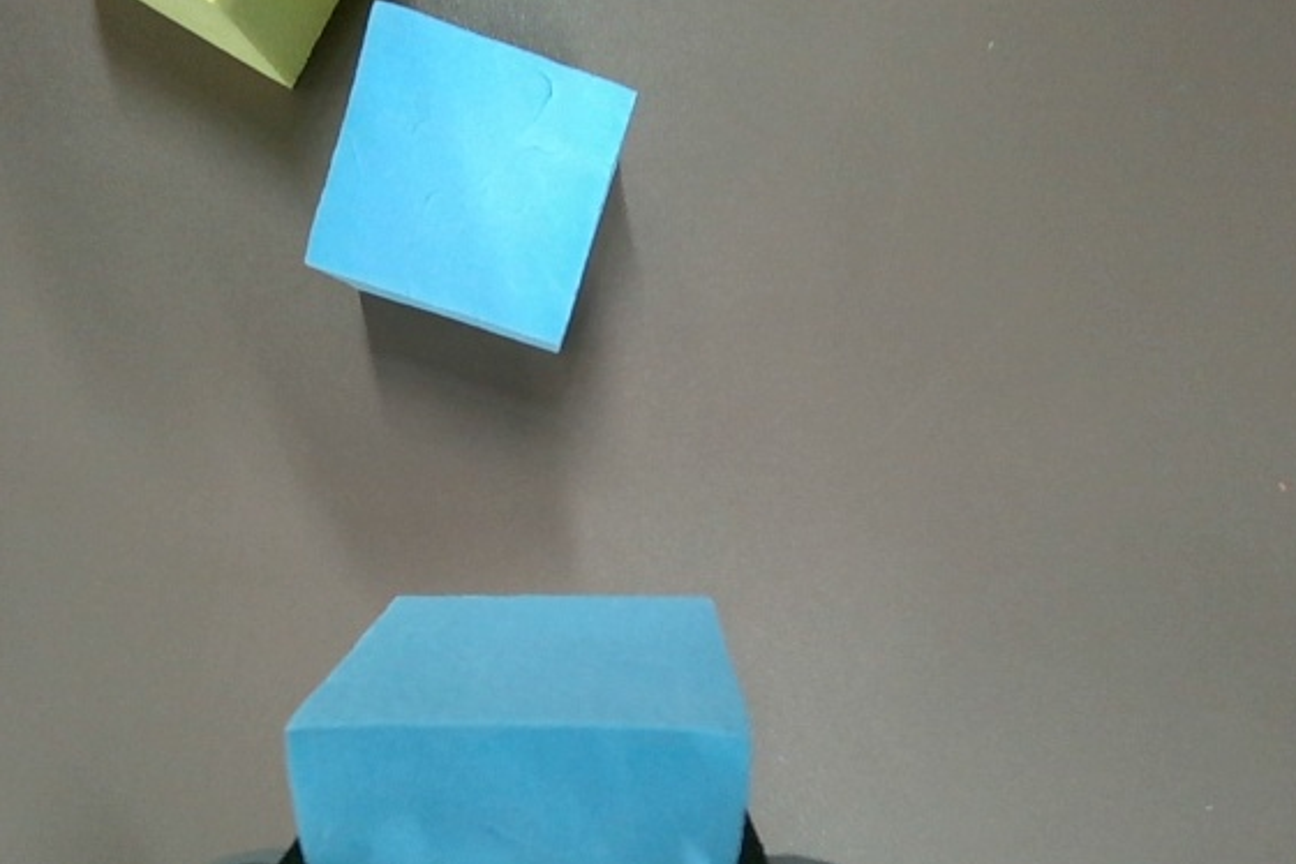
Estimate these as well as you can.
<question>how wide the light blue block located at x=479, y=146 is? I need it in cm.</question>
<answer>About 6.0 centimeters.</answer>
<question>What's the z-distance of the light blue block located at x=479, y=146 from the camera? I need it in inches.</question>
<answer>About 7.8 inches.</answer>
